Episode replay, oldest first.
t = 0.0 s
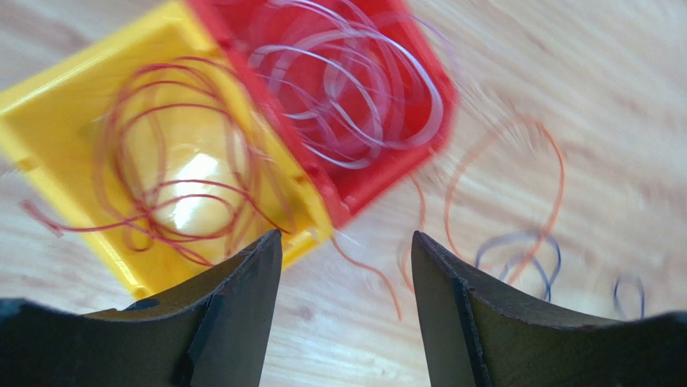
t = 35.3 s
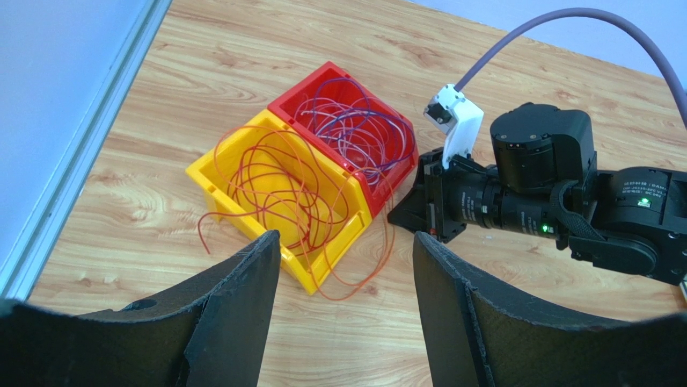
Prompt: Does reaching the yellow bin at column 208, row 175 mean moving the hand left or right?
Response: Easy: left.

